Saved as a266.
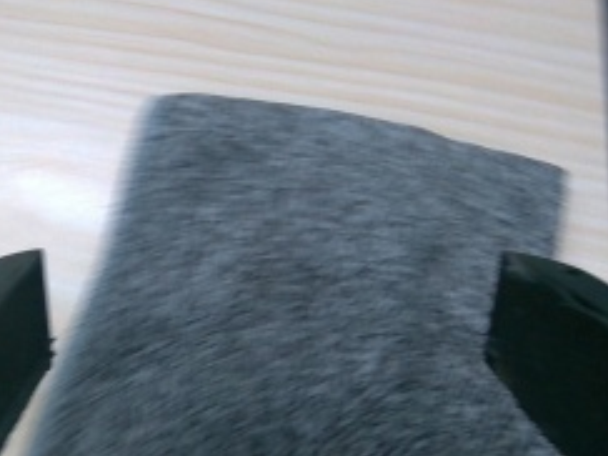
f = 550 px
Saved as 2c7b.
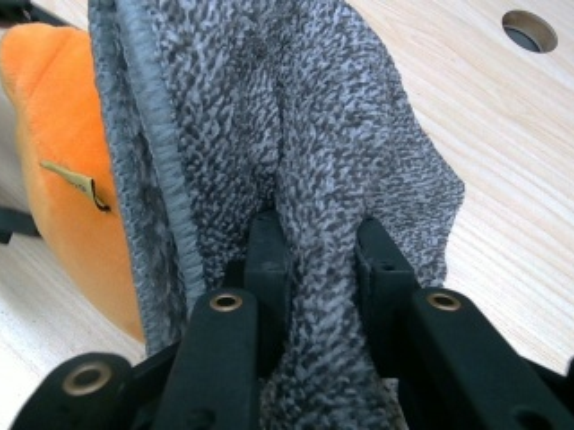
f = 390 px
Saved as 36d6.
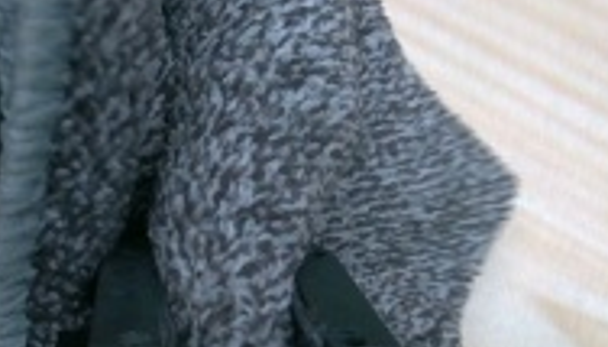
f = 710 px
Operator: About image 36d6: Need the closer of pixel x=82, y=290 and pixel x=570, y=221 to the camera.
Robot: pixel x=82, y=290
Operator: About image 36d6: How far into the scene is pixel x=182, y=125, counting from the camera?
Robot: Close to 9.3cm.
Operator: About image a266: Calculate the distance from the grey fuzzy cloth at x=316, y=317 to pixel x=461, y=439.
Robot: 4.7cm or so.
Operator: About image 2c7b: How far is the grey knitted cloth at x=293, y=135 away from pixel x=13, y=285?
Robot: The distance is about 16.8cm.
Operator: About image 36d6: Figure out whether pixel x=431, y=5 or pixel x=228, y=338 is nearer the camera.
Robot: That would be pixel x=228, y=338.
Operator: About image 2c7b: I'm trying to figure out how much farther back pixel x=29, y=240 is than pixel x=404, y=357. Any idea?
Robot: 11.8cm farther.
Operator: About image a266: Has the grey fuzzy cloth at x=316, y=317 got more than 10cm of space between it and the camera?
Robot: yes
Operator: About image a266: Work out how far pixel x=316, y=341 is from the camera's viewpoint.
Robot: 15.1cm or so.
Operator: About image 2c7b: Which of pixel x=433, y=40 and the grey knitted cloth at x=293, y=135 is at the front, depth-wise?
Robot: The grey knitted cloth at x=293, y=135 is nearer the lens.
